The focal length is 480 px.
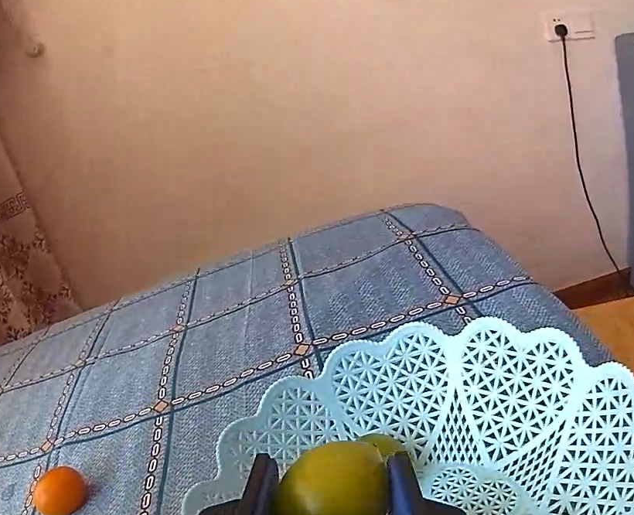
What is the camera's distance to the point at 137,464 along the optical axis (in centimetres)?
30.6

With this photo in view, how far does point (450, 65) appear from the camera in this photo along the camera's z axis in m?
1.133

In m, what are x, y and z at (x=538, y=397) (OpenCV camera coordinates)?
(0.111, 0.067, 0.212)

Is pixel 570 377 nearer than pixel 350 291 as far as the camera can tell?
Yes

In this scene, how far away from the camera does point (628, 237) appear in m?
1.343

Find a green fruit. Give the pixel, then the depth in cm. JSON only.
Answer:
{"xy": [332, 497], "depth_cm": 9.7}

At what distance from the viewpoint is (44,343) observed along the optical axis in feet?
1.846

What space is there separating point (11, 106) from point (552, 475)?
4.432 feet

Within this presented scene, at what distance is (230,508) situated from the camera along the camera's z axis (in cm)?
8.8

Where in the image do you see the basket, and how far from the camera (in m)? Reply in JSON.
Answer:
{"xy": [568, 423], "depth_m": 0.192}

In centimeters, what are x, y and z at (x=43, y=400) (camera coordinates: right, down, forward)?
(-28.6, 13.5, 41.9)

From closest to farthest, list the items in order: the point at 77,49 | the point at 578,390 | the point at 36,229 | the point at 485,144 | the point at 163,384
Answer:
the point at 578,390, the point at 163,384, the point at 77,49, the point at 36,229, the point at 485,144

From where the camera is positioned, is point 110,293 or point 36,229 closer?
point 36,229

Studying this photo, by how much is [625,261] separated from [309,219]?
1.084 meters

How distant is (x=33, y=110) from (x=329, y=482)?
1288mm

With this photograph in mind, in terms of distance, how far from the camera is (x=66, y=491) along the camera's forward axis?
10.65 inches

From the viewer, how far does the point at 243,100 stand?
112.2 cm

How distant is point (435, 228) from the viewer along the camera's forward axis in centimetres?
48.8

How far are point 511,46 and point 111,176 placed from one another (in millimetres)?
1098
